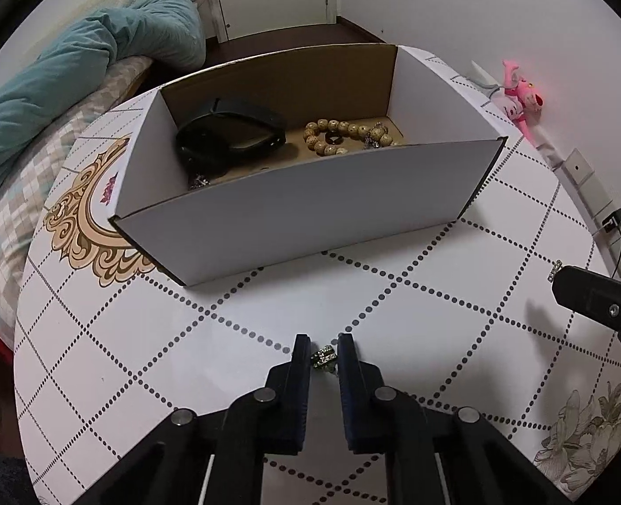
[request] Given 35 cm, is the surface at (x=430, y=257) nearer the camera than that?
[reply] Yes.
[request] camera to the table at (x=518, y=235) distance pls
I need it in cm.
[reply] Roughly 14.8 cm.
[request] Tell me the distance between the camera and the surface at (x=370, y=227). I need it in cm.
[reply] Roughly 13.8 cm.
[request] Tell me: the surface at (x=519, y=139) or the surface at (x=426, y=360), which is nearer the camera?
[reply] The surface at (x=426, y=360).
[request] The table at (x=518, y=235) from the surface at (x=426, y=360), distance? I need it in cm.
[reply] Roughly 11.4 cm.
